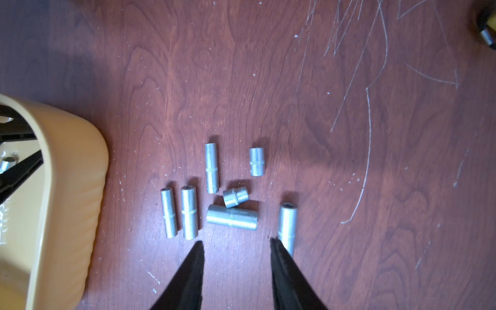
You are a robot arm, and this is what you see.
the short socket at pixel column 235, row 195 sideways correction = Left by 0.7 cm.
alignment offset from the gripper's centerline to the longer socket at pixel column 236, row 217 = Left by 0.5 cm / down by 3.2 cm.
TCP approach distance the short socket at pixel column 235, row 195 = 6.3 cm.
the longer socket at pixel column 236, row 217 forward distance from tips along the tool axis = 5.5 cm.
